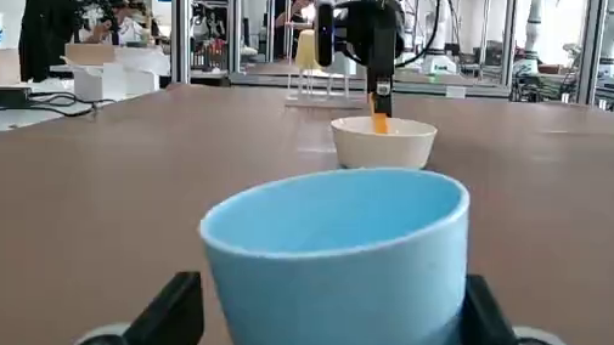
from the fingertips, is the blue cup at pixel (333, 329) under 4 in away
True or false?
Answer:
true
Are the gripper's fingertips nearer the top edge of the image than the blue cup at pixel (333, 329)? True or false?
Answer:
true
